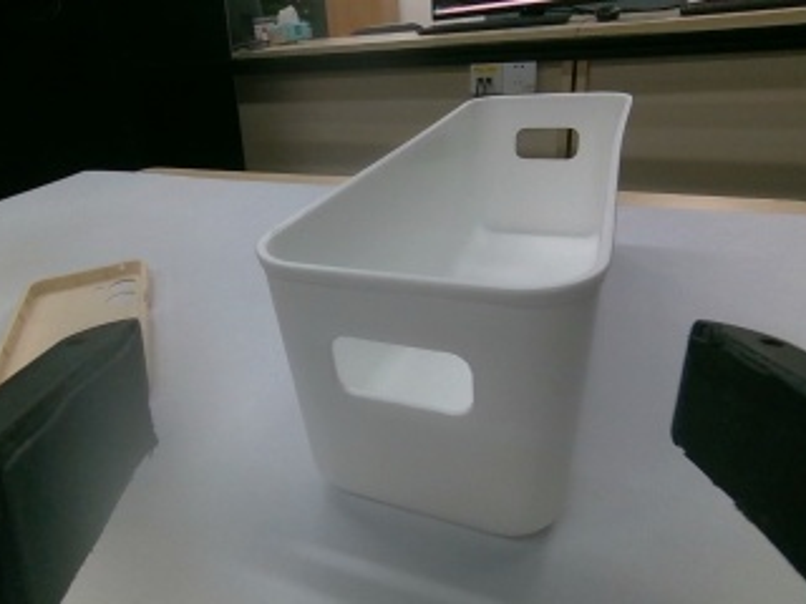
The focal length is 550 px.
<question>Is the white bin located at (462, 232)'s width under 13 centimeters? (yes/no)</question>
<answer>yes</answer>
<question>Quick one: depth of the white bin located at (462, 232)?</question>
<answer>Around 14.7 inches.</answer>
